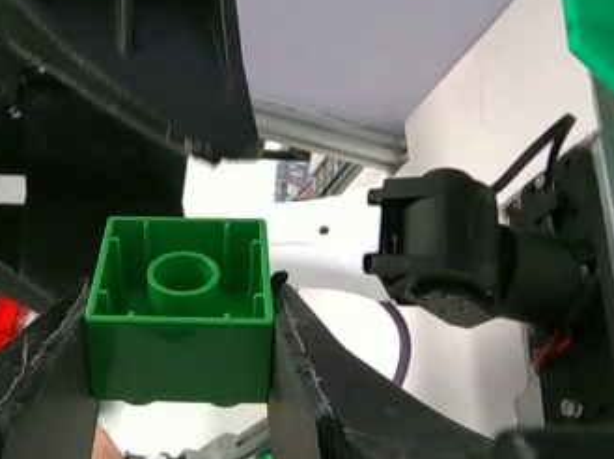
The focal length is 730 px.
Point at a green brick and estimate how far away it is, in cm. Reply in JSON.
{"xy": [180, 312], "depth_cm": 12.9}
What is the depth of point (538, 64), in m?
0.611
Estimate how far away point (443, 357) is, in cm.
11.9
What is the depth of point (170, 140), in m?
0.139
